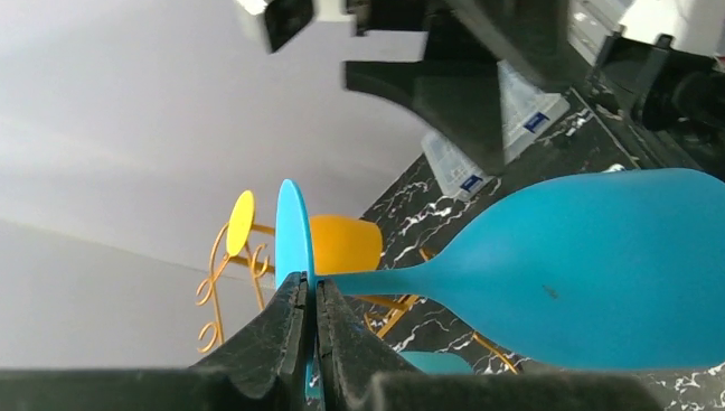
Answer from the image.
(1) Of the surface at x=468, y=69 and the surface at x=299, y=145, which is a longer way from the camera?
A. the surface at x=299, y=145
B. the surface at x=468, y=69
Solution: A
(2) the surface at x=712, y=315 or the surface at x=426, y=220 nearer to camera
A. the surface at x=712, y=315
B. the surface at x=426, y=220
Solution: A
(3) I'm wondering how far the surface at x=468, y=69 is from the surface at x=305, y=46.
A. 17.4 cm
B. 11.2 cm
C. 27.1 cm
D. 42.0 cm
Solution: D
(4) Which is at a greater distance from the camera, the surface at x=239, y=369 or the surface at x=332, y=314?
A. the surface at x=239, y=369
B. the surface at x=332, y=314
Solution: B
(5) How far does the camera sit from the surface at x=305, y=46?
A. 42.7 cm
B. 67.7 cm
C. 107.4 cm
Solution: B
